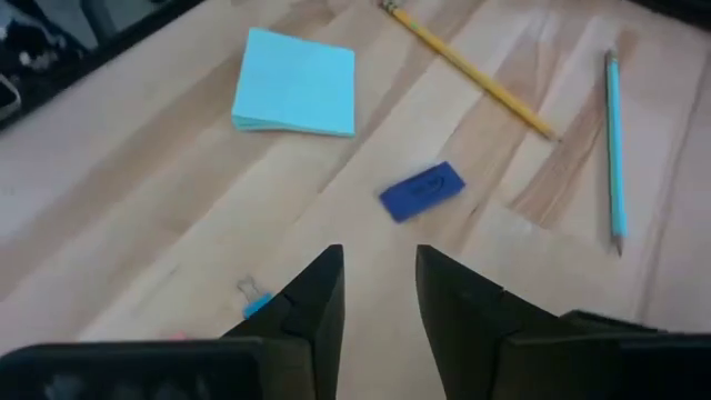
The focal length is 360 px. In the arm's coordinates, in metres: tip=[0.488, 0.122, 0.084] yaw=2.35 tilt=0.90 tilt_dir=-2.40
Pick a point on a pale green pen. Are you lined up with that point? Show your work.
Pale green pen: at (611, 146)
Where the gripper would land if it went straight down: (364, 325)
Gap right in the image ≈ 0.179 m
Gap up in the image ≈ 0.124 m
Image right, in the arm's axes = (cos(yaw), sin(yaw)) = (cos(2.35), sin(2.35)) = (-0.703, 0.711)
Image up, in the arm's axes = (-sin(yaw), cos(yaw)) = (-0.711, -0.703)
Move = gap right * image right + gap up * image up = 0.179 * (-0.703, 0.711) + 0.124 * (-0.711, -0.703) = (-0.214, 0.040) m
Goal = tip + move = (0.488, 0.122) + (-0.214, 0.040) = (0.274, 0.162) m
Distance to move = sqrt((-0.214)^2 + 0.040^2) = 0.218 m
Lined up (within 0.02 m)? 0.218 >= 0.02, so no
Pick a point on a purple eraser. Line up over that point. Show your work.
Purple eraser: at (422, 192)
Where the gripper would land if it went straight down: (364, 325)
Gap right in the image ≈ 0.037 m
Gap up in the image ≈ 0.079 m
Image right, in the arm's axes = (cos(yaw), sin(yaw)) = (cos(2.35), sin(2.35)) = (-0.703, 0.711)
Image up, in the arm's axes = (-sin(yaw), cos(yaw)) = (-0.711, -0.703)
Move = gap right * image right + gap up * image up = 0.037 * (-0.703, 0.711) + 0.079 * (-0.711, -0.703) = (-0.082, -0.029) m
Goal = tip + move = (0.488, 0.122) + (-0.082, -0.029) = (0.406, 0.093) m
Distance to move = sqrt((-0.082)^2 + (-0.029)^2) = 0.087 m
Lined up already (within 0.02 m)? 0.087 >= 0.02, so no
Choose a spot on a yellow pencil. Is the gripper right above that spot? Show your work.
Yellow pencil: at (472, 71)
Where the gripper would land if it went straight down: (364, 325)
Gap right in the image ≈ 0.087 m
Gap up in the image ≈ 0.194 m
Image right, in the arm's axes = (cos(yaw), sin(yaw)) = (cos(2.35), sin(2.35)) = (-0.703, 0.711)
Image up, in the arm's axes = (-sin(yaw), cos(yaw)) = (-0.711, -0.703)
Move = gap right * image right + gap up * image up = 0.087 * (-0.703, 0.711) + 0.194 * (-0.711, -0.703) = (-0.199, -0.075) m
Goal = tip + move = (0.488, 0.122) + (-0.199, -0.075) = (0.289, 0.047) m
Distance to move = sqrt((-0.199)^2 + (-0.075)^2) = 0.213 m
Lined up (within 0.02 m)? 0.213 >= 0.02, so no
